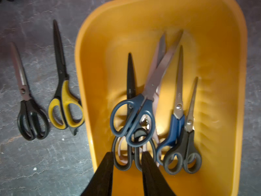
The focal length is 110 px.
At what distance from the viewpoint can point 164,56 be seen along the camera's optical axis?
16.4 centimetres

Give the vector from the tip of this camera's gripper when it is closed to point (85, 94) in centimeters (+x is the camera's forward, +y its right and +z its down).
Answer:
(2.8, -4.8, -5.4)

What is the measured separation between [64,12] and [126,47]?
114mm

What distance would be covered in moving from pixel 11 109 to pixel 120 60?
239 mm

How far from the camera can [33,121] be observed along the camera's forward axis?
0.201 metres

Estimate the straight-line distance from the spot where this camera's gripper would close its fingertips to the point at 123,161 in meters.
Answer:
0.113

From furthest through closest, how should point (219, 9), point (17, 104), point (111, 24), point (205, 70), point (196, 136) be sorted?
point (17, 104)
point (196, 136)
point (205, 70)
point (111, 24)
point (219, 9)

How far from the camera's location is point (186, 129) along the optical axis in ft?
0.564

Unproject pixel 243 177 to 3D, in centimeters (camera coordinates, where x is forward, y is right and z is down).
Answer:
(19.6, 19.3, 12.5)

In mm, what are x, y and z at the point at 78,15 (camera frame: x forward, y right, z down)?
(170, -84, -123)

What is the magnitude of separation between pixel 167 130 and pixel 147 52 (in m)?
0.122

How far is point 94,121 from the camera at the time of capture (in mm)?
138

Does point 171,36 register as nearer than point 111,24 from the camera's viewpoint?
No

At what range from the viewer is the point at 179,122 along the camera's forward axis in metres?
0.176

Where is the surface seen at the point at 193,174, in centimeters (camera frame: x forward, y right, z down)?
(18.1, 10.0, 11.3)

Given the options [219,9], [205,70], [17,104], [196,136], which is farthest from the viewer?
[17,104]

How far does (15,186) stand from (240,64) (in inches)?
17.73

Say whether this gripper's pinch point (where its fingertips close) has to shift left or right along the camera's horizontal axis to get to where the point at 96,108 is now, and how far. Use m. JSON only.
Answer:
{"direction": "left", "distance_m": 0.043}

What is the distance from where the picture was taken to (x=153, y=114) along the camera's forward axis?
6.38 inches

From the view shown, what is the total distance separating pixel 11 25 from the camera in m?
0.180

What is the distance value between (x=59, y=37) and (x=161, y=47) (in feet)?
0.547

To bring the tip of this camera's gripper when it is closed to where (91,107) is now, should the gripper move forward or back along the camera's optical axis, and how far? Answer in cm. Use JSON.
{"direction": "forward", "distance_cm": 3.8}

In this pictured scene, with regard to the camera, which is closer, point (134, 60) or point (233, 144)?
point (233, 144)

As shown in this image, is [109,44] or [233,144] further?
[109,44]

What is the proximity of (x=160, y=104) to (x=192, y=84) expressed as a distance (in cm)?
5.6

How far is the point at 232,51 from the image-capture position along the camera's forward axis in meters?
0.109

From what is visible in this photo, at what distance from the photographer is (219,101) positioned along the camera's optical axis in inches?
5.29
